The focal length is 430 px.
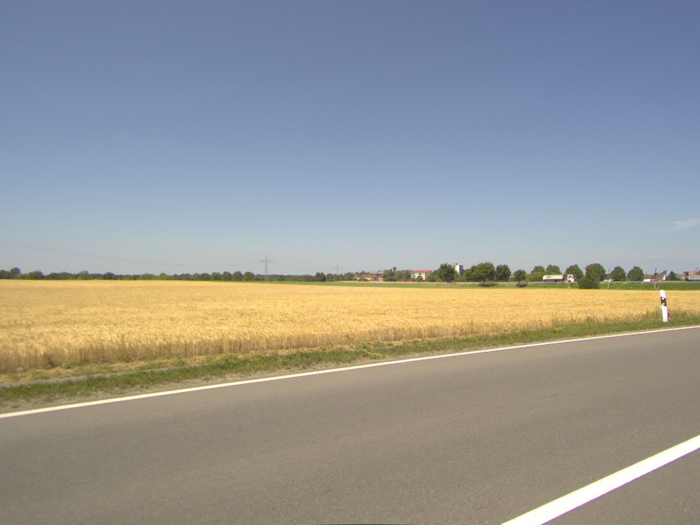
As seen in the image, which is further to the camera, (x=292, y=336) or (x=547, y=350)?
(x=292, y=336)

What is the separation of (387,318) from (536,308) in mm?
10190

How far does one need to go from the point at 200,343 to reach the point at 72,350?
3169 mm

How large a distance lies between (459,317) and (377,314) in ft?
11.6

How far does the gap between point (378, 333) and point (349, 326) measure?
130 cm

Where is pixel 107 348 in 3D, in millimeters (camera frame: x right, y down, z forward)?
(-6521, 2231, 11911)

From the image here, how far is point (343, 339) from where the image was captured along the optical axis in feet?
50.7

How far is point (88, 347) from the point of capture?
11.5m

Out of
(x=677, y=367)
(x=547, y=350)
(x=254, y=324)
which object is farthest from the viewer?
(x=254, y=324)

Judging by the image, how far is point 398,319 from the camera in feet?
56.2

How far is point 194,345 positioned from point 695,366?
1200 centimetres

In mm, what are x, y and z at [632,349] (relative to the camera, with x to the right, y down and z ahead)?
(5234, 1545, 7732)

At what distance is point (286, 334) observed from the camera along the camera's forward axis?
47.8ft

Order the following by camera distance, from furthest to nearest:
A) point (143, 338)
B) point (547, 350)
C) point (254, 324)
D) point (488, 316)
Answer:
1. point (488, 316)
2. point (254, 324)
3. point (143, 338)
4. point (547, 350)

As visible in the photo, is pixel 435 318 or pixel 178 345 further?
pixel 435 318

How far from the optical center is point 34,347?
10991 millimetres

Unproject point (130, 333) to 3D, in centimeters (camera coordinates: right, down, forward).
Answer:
(-614, 191, 1236)

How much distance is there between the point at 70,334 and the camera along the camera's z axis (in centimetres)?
1188

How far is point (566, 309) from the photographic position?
2247cm

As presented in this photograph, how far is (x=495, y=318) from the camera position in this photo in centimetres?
1940

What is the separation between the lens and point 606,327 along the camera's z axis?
1066 cm

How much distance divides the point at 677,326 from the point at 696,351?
13.6 ft

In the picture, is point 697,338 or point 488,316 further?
point 488,316
